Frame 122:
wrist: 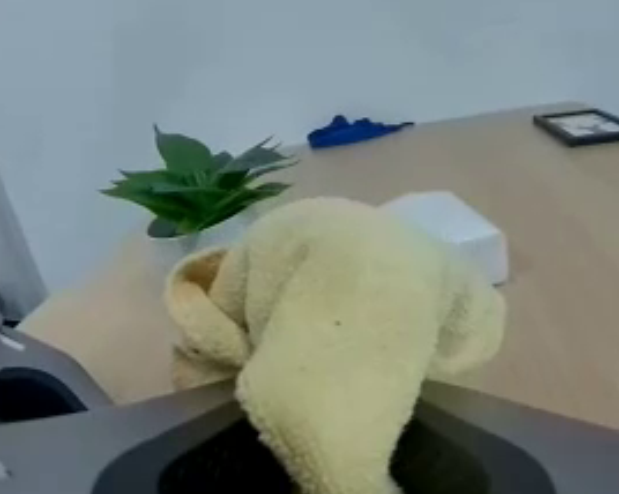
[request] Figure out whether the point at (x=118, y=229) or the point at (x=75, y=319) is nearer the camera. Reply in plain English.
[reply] In this photo, of the point at (x=75, y=319) and the point at (x=118, y=229), the one closer to the camera is the point at (x=75, y=319).
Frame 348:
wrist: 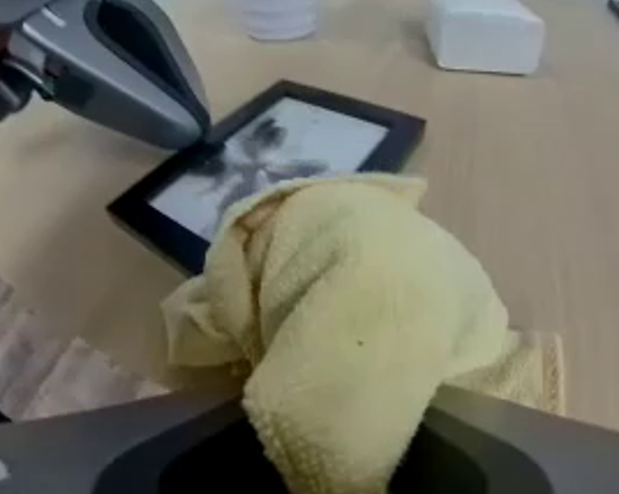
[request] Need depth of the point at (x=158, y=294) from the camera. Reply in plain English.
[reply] The point at (x=158, y=294) is at a depth of 5.9 inches.
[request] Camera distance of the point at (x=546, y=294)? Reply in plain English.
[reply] The point at (x=546, y=294) sits 5.4 inches from the camera.
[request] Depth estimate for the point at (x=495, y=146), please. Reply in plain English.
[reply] The camera sees the point at (x=495, y=146) at a depth of 7.9 inches.
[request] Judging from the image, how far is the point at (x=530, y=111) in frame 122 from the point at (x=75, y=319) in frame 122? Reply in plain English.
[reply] In the real scene, the point at (x=530, y=111) in frame 122 and the point at (x=75, y=319) in frame 122 are separated by 40.4 inches, point to point.
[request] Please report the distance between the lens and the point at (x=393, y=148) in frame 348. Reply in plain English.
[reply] Looking through the camera, the point at (x=393, y=148) in frame 348 is about 7.4 inches away.
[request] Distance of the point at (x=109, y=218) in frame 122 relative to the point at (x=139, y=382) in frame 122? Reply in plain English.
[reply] The point at (x=139, y=382) in frame 122 and the point at (x=109, y=218) in frame 122 sit about 43.4 inches from each other.
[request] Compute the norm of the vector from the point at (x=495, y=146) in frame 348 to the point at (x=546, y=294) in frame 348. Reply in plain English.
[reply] The segment joining the point at (x=495, y=146) in frame 348 and the point at (x=546, y=294) in frame 348 has a length of 4.3 inches.
